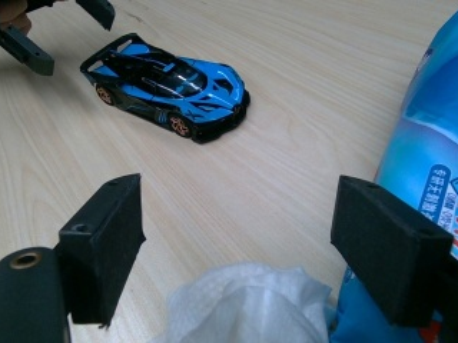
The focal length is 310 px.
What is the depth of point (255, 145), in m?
0.223
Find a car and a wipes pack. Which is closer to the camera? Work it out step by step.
Car: pixel (169, 82), depth ≈ 24.5 cm
Wipes pack: pixel (454, 143), depth ≈ 11.7 cm
Compare the depths: 11.7 < 24.5
Answer: wipes pack
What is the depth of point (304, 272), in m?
0.146
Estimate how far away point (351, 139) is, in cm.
21.3
